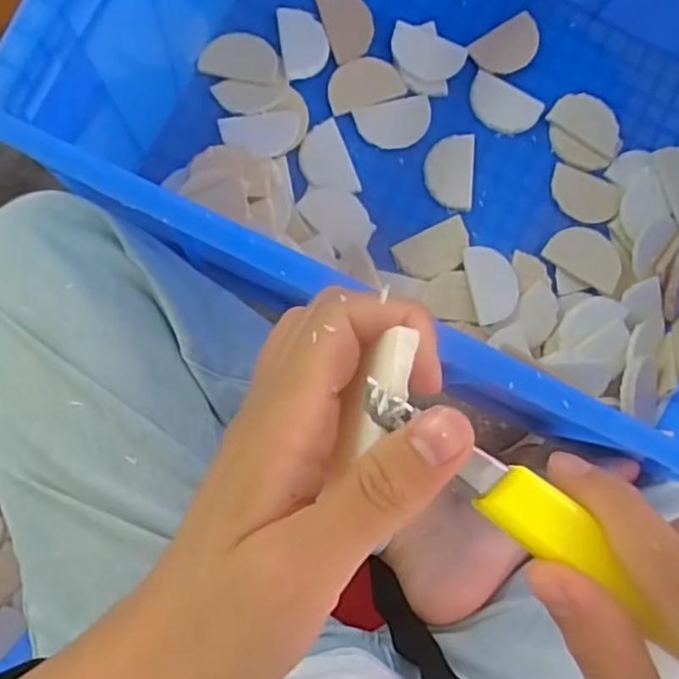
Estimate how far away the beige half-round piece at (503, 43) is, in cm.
62.1
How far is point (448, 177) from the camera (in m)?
0.600
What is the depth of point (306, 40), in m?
0.602
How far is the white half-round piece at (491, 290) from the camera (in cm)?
59.1
